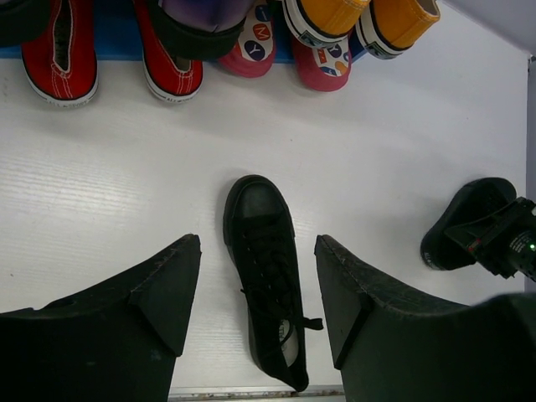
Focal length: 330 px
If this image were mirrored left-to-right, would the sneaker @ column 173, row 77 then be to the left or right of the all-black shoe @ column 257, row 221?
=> right
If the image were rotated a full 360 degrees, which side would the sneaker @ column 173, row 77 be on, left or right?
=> left
